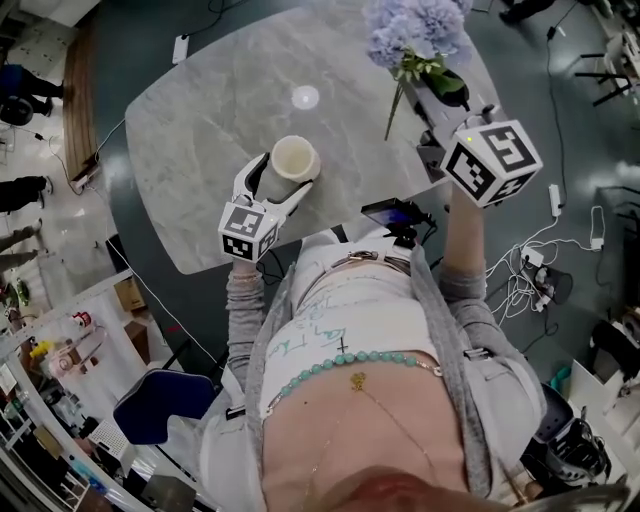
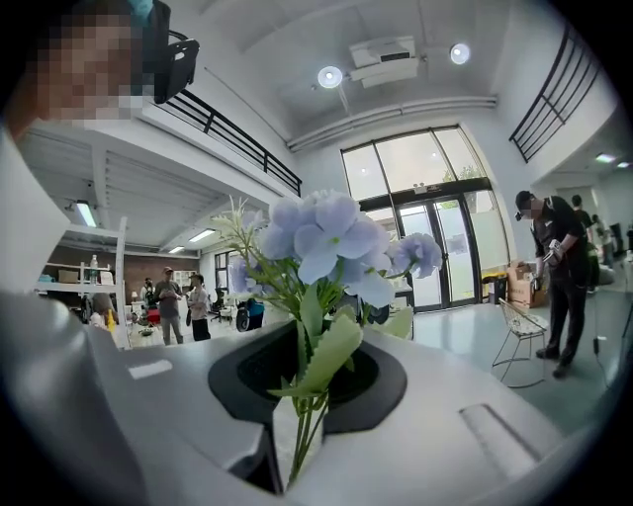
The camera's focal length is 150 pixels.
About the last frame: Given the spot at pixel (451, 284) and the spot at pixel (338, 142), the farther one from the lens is the spot at pixel (338, 142).
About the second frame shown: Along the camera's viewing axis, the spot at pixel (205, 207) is 2.45 m out.
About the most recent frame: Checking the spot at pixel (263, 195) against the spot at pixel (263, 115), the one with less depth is the spot at pixel (263, 195).
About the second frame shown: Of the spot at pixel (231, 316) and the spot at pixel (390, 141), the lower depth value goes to the spot at pixel (390, 141).
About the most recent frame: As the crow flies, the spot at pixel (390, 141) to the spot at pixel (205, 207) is 4.60 m.
